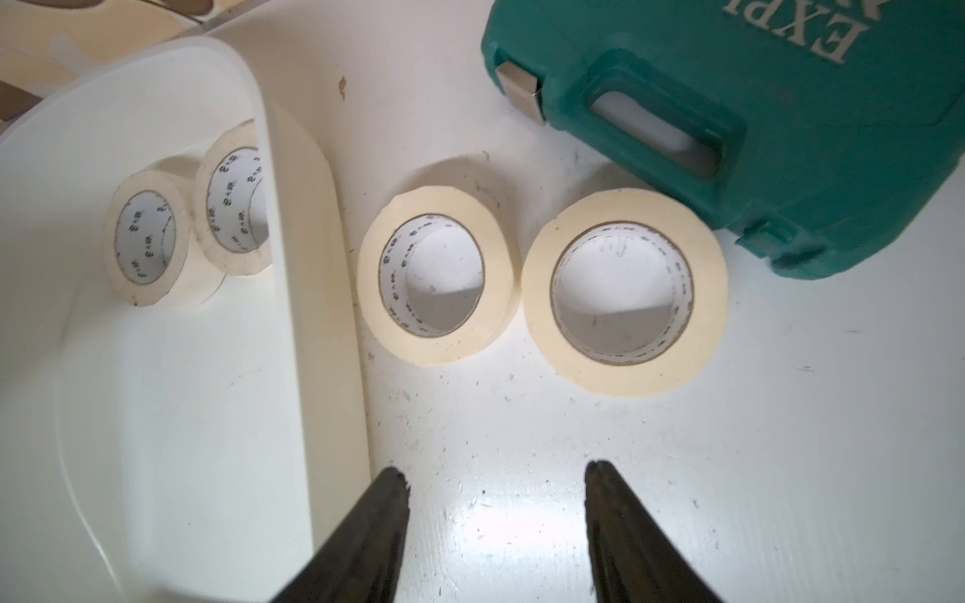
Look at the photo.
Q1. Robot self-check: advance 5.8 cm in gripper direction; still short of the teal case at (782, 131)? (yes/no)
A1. yes

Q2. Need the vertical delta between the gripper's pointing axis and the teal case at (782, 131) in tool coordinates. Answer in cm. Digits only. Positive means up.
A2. +8.2

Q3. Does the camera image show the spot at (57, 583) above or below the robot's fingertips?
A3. below

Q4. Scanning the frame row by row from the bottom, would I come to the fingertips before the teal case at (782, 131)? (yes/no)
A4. yes

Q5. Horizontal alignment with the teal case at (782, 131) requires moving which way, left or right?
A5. right

